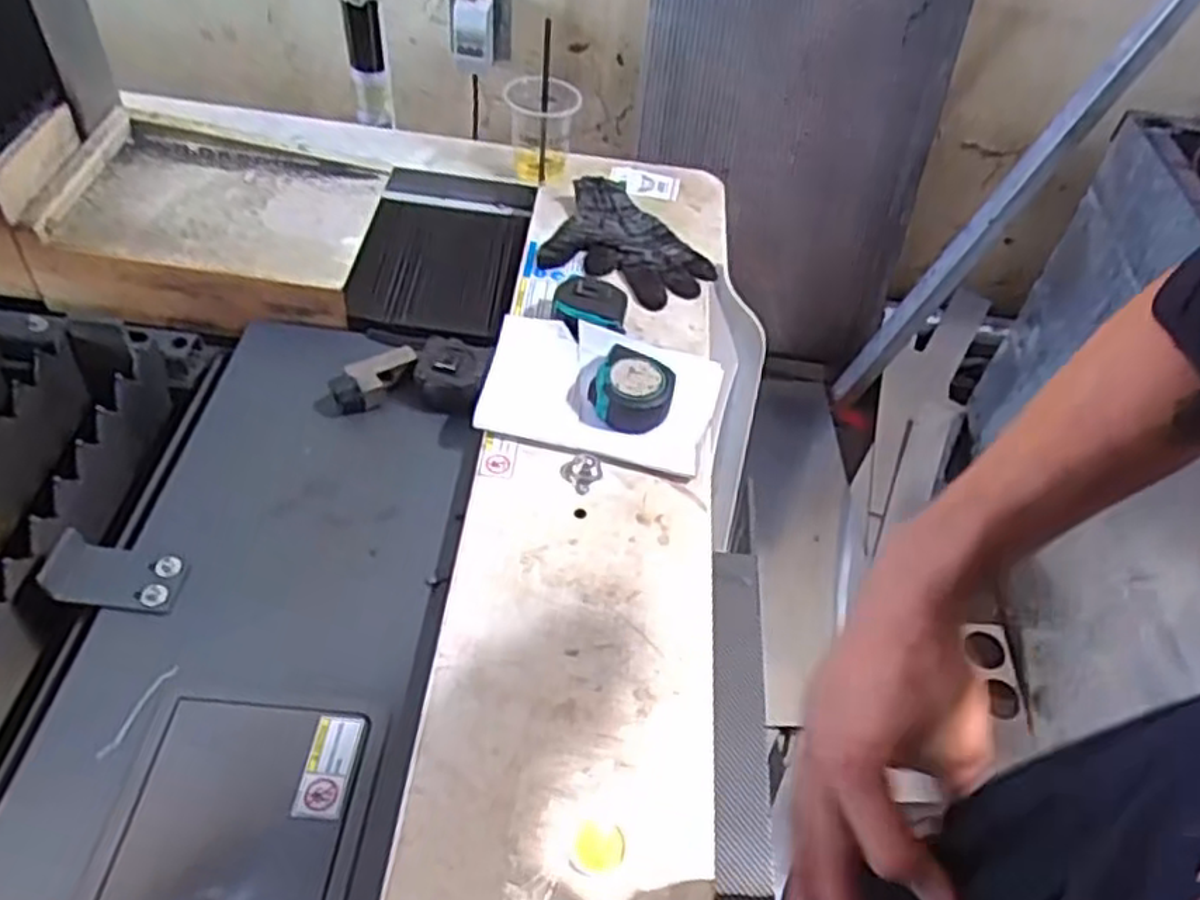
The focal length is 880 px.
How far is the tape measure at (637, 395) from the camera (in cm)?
81.5
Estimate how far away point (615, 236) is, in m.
0.972
